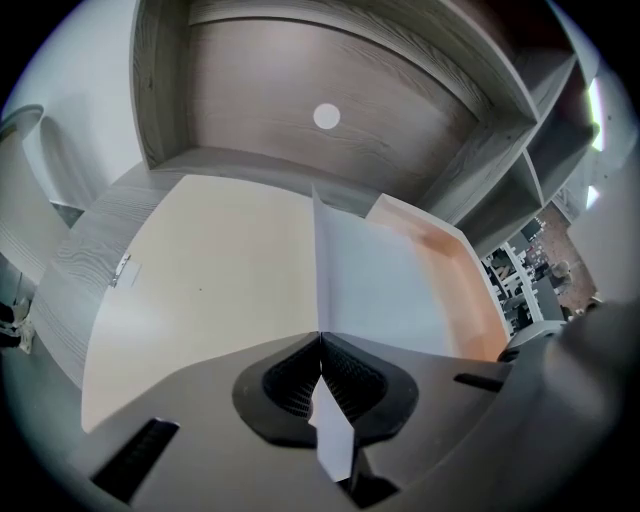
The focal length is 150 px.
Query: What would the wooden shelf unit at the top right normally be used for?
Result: It's normally used for storing or displaying things.
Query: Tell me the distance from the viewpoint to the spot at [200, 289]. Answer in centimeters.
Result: 10.9
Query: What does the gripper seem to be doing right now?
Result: It seems to be holding a thin white sheet over an open peach-coloured tray, either putting it in or taking it out.
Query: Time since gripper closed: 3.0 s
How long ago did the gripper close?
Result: The gripper closed 3.0 s ago.
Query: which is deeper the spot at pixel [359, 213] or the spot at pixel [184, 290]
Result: spot at pixel [359, 213]
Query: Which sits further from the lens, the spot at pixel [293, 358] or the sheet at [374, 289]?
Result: sheet at [374, 289]
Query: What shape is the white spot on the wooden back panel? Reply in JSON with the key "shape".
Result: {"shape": "circle"}
